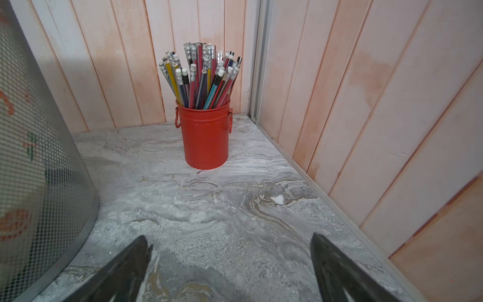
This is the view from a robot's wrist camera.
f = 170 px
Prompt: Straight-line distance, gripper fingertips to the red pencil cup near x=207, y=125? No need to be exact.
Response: 212 mm.

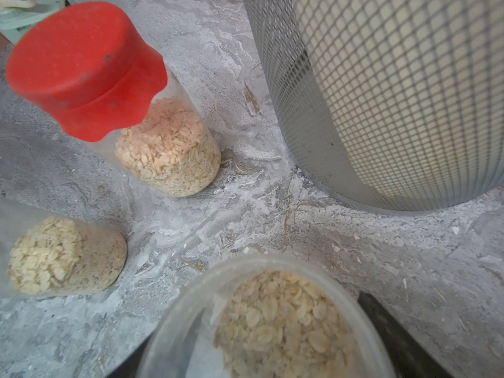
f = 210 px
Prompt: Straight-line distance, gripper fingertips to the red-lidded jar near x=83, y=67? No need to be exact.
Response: 140 mm.

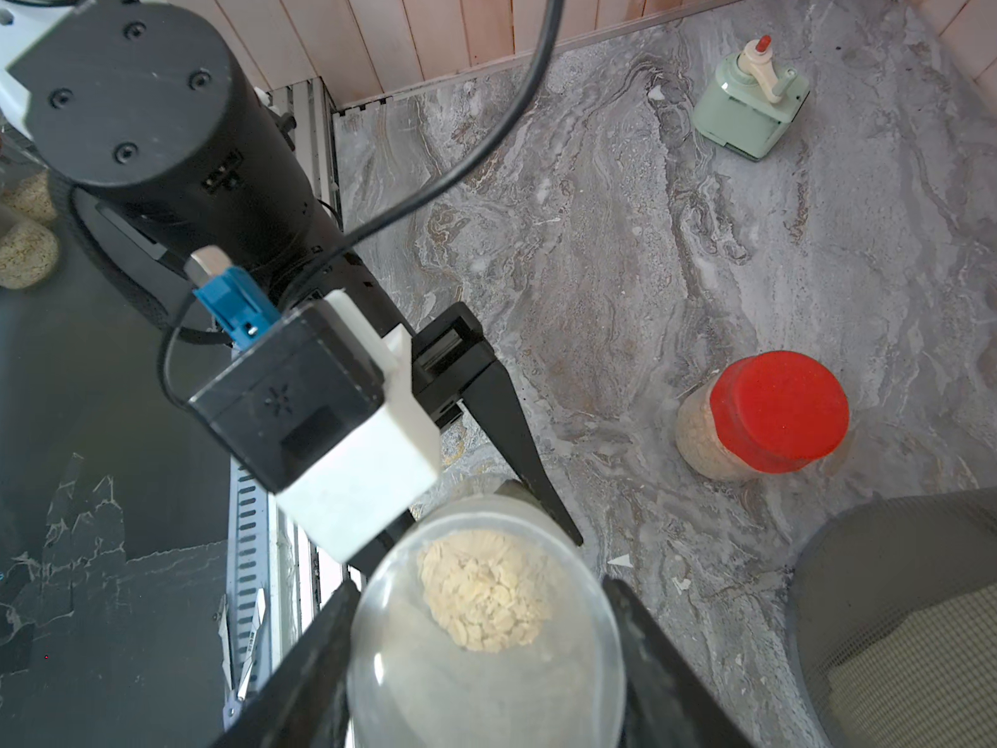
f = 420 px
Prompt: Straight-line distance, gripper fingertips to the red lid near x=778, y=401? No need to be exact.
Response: 243 mm.

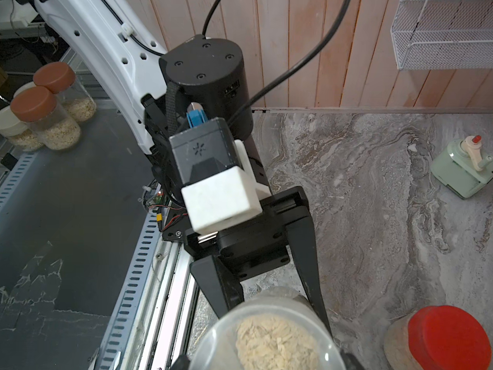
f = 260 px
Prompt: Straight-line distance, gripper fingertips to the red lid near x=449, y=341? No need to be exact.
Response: 259 mm.

